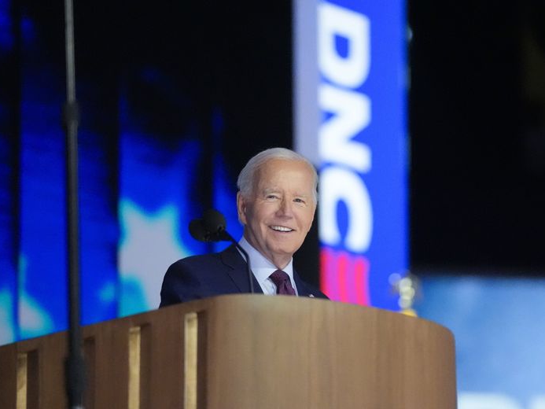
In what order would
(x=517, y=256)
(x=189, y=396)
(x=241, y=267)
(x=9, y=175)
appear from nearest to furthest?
(x=189, y=396)
(x=241, y=267)
(x=9, y=175)
(x=517, y=256)

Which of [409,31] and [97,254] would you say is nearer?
[97,254]

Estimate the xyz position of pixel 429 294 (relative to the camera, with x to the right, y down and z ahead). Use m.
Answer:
(0.90, 0.52, 15.01)

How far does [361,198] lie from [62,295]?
9.31 feet

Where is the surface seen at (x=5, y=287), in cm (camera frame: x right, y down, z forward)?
(-98, 31, 960)

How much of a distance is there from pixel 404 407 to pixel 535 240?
1020cm

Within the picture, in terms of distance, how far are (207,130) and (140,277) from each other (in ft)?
3.07

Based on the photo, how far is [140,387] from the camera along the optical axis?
5216 mm

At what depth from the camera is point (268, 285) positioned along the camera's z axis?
6930mm

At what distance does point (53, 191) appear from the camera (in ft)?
32.6

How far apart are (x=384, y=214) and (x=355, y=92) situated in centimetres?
62

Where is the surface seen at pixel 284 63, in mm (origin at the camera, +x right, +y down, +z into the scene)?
(54, -651, 12016)

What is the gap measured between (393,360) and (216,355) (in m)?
0.61

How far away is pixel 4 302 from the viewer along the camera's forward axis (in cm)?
960

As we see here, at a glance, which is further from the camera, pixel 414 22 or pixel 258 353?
pixel 414 22

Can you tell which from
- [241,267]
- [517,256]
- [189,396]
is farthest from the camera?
[517,256]

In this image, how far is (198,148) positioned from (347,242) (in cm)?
145

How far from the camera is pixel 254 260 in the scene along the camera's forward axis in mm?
7176

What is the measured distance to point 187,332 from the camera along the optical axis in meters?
5.11

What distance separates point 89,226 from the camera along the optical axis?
33.2 feet

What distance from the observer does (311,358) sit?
17.1ft

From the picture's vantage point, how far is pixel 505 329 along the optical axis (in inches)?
589

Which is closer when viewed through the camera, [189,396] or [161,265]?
[189,396]
